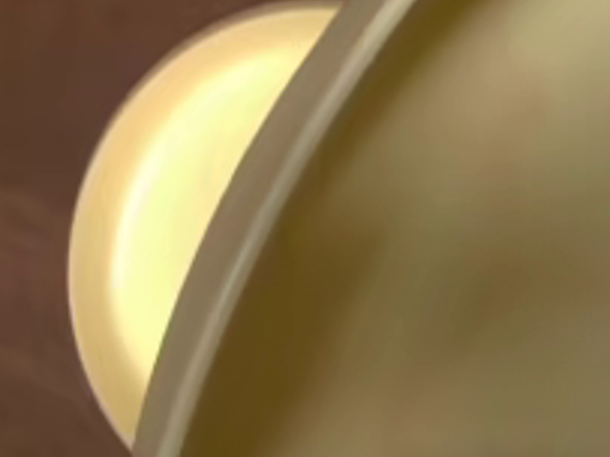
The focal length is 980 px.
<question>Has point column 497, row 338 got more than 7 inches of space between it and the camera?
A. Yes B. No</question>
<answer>B</answer>
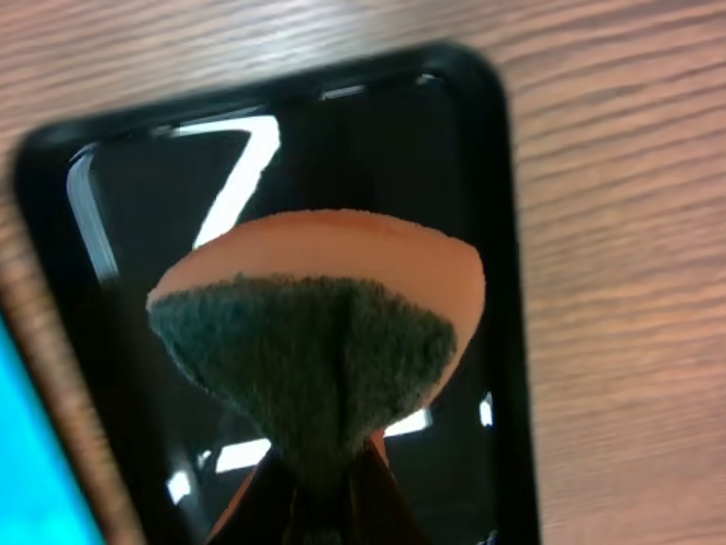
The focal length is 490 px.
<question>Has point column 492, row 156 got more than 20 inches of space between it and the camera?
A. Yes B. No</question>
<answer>B</answer>
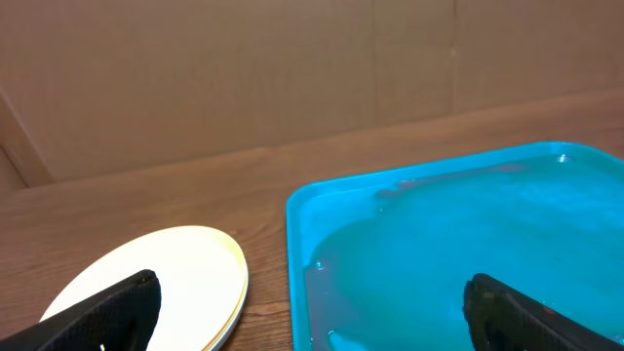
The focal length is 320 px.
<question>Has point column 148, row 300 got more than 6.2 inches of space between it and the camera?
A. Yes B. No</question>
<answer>B</answer>
